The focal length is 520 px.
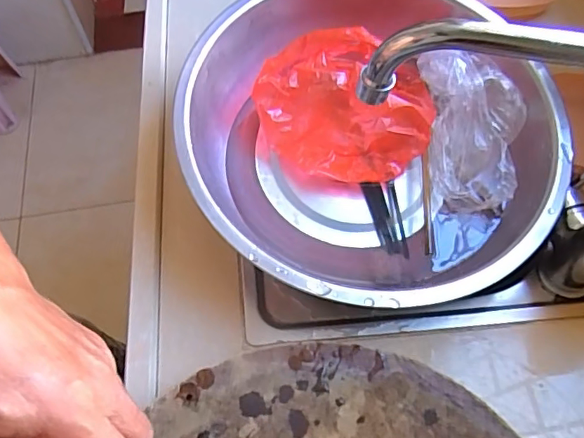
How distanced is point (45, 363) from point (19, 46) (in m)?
1.694

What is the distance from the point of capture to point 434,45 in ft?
0.980

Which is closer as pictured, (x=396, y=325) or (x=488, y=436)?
(x=488, y=436)

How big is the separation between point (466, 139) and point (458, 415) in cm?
27.1

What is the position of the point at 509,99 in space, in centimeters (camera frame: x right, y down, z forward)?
(21.9, -12.3, 52.8)

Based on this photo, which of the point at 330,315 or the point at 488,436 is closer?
the point at 488,436

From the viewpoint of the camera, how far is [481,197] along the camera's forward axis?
1.749 ft

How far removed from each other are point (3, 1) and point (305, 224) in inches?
57.38

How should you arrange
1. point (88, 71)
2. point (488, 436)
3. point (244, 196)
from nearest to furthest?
point (488, 436) → point (244, 196) → point (88, 71)

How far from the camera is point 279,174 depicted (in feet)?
1.930

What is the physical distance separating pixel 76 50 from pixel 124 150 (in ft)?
1.489

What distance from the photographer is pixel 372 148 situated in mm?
563

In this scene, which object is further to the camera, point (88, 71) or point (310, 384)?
point (88, 71)

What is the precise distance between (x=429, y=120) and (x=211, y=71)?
24.3cm

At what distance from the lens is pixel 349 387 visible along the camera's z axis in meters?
0.430

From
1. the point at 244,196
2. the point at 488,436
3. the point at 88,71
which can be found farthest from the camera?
the point at 88,71

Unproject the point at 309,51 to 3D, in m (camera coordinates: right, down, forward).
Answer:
(0.019, -0.190, 0.570)

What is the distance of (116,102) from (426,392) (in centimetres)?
153.1

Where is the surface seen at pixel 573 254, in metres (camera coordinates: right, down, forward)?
(0.255, 0.030, 0.490)

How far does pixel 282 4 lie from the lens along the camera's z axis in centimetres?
58.0

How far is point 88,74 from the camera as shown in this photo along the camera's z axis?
173.6 cm

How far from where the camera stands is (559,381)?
487 millimetres

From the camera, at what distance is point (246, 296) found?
520 mm
